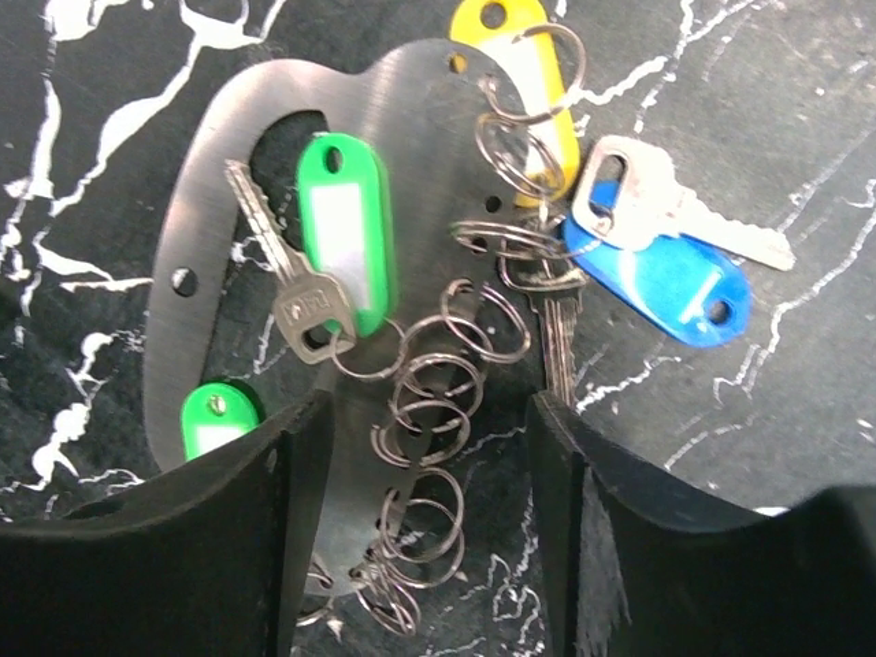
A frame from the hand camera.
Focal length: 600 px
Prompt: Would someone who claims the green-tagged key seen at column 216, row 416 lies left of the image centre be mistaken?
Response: No

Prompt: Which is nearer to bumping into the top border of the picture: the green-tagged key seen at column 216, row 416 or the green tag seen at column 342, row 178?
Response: The green tag

